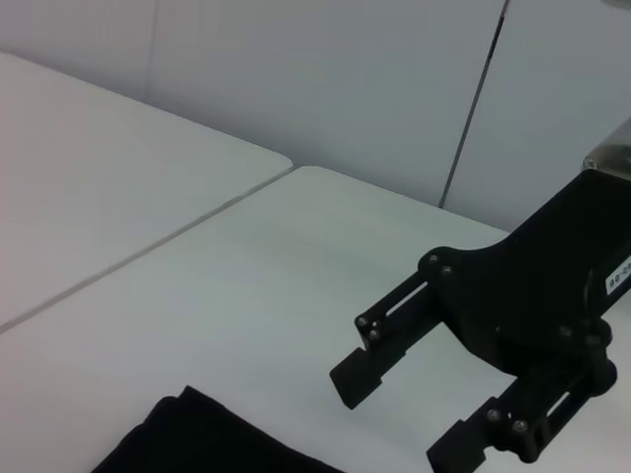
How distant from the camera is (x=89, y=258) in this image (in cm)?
54.1

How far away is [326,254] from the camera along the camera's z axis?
63.9 cm

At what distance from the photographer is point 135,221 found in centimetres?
61.1

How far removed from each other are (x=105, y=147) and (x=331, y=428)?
0.424 meters

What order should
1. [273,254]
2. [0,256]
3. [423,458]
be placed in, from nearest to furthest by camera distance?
[423,458] → [0,256] → [273,254]

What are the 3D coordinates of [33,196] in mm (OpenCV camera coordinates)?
(-227, -32, 608)

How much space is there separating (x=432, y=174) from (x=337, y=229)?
0.176m

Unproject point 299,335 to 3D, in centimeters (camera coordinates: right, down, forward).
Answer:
(-1.1, 6.8, 51.4)

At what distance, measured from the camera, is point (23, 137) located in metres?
0.714

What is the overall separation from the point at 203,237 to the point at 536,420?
0.403m

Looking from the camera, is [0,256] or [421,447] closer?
[421,447]

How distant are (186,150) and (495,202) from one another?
1.086ft

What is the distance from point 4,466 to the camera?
0.351 metres

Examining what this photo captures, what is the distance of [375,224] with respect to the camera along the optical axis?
724mm

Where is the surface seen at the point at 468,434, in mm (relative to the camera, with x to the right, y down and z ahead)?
(53, 69, 259)

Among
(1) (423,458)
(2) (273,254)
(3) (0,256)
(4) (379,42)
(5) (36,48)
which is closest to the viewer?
(1) (423,458)

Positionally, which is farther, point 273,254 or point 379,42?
point 379,42

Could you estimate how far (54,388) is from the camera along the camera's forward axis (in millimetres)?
407

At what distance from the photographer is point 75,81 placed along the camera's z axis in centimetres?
90.5

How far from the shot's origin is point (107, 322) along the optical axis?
0.474 m

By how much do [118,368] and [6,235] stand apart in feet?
0.558

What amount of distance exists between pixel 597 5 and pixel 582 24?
0.020m

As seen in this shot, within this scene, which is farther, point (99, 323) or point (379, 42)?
point (379, 42)
